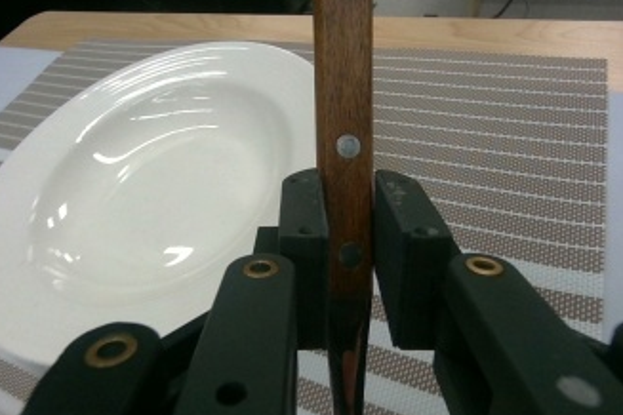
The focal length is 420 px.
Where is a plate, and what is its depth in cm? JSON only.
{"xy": [128, 198], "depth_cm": 25.5}
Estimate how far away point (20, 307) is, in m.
0.190
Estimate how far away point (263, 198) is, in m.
0.226
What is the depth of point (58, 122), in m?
0.268
